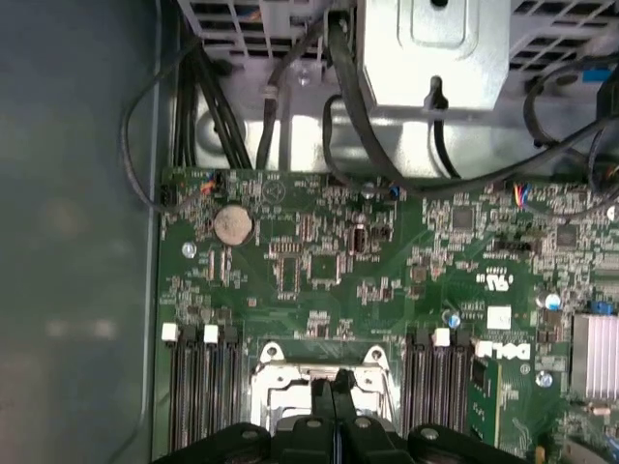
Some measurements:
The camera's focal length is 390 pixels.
### Along the viewing direction, how far away is the board located at <319, 262>?
Options: 2 in | 1 in | 8 in | 4 in
8 in

### how far is it the spot at <221, 204> to the spot at <400, 312>
Options: 2 in | 4 in | 3 in | 6 in
4 in

### Tell me the distance between the camera and the spot at <400, 312>.
Options: 8 in | 6 in
8 in

### The spot at <45, 441> and the board located at <319, 262>: distance?
Options: 8 in | 5 in | 13 in
5 in

